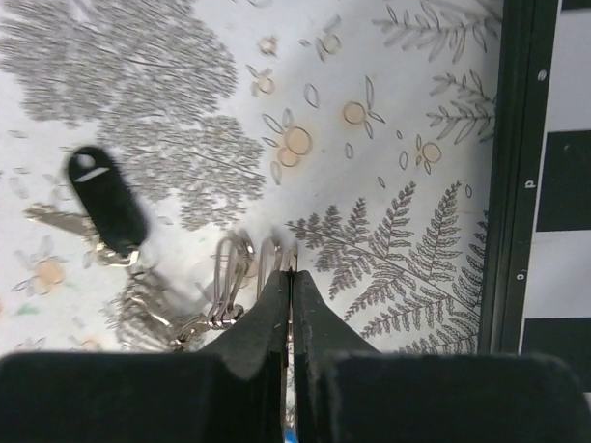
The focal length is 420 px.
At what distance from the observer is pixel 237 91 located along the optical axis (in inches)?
6.40

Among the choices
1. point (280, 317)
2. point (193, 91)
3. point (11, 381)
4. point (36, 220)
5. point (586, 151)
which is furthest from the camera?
point (36, 220)

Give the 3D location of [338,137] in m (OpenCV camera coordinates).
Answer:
(0.017, -0.033, 0.165)

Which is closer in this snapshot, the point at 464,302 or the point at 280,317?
the point at 280,317

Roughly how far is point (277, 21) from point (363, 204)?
7.7cm

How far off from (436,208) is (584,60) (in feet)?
0.227

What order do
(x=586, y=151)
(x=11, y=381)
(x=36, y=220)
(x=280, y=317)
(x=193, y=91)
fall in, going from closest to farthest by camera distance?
1. (x=11, y=381)
2. (x=280, y=317)
3. (x=586, y=151)
4. (x=193, y=91)
5. (x=36, y=220)

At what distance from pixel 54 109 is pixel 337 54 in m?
0.116

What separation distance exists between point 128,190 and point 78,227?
3.1 centimetres

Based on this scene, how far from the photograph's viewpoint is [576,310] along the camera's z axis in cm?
15.8

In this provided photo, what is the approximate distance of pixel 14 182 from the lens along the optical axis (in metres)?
0.182

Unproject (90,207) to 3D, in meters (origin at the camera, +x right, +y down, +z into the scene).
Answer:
(-0.089, -0.006, 0.180)

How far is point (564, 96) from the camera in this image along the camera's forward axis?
0.444 ft

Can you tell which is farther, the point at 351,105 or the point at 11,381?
the point at 351,105

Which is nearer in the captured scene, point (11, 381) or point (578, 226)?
point (11, 381)

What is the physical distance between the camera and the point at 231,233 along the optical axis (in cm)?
18.1

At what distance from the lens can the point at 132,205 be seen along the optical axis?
180 millimetres

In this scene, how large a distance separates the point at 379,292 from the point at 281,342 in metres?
0.107

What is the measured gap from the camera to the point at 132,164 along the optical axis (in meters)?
0.175

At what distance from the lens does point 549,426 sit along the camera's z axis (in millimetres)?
30

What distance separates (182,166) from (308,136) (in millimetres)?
54

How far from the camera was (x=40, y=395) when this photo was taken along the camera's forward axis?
3.2 cm

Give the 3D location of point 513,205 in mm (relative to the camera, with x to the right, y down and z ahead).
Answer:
(77, -6, 148)
